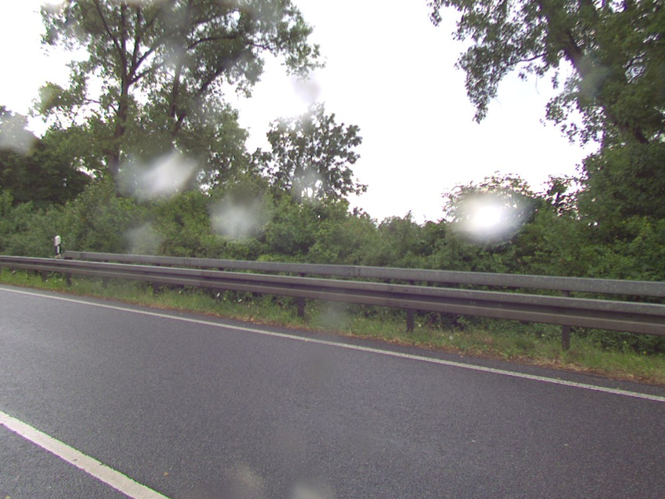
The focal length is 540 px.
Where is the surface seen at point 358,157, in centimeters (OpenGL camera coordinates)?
(176, 625, -3795)

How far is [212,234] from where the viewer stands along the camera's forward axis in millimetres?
12962

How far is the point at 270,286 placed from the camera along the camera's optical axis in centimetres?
894

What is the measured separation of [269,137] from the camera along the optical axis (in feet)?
139

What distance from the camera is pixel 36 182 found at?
28.1 metres

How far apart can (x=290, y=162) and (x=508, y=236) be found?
35.3 metres

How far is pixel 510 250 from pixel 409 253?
5.84 ft

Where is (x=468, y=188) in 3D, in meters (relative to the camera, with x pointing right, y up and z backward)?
(3.38, 1.50, -13.88)

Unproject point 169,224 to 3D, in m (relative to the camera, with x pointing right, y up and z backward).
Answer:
(-4.44, 0.65, -14.40)

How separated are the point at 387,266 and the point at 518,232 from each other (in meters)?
2.37

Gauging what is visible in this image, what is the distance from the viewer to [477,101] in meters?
18.0

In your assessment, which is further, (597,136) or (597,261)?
(597,136)

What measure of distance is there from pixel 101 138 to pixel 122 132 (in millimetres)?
3049

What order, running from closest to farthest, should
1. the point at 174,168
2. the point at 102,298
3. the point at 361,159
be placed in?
the point at 102,298, the point at 174,168, the point at 361,159

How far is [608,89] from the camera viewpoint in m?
13.2

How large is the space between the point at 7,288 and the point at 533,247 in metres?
12.1

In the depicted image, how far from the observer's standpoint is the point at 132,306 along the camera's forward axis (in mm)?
10211

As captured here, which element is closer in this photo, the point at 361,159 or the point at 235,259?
the point at 235,259

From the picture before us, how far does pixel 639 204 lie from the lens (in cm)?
895

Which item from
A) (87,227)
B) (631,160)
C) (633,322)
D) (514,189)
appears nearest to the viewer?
(633,322)

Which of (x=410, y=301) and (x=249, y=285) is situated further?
(x=249, y=285)

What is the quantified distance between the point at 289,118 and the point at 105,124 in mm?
13448

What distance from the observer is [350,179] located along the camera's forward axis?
35505 mm
